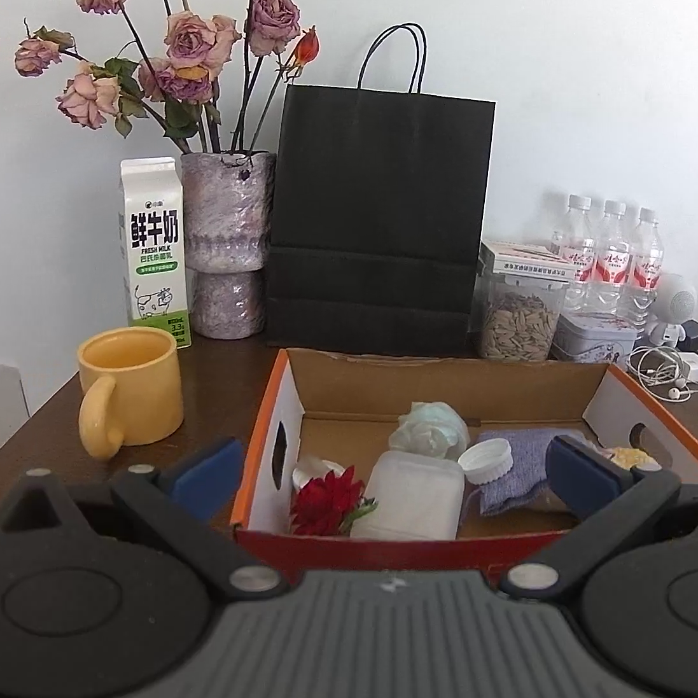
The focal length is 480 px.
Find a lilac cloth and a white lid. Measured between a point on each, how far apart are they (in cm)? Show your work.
Lilac cloth: pixel (513, 491), depth ≈ 29.8 cm
White lid: pixel (485, 462), depth ≈ 32.5 cm
Gap in the image plane ≈ 2.0 cm
Depth gap = 32.5 - 29.8 = 2.7 cm
Straight-line distance = sqrt(gap in the image plane^2 + depth gap^2) = sqrt(2.0^2 + 2.7^2) = 3.4 cm
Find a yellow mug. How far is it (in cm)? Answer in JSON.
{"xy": [131, 385], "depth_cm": 33.6}
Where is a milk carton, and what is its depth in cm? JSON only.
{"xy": [149, 184], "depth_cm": 47.1}
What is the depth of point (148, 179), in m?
0.472
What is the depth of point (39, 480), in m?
0.073
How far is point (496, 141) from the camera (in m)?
0.626
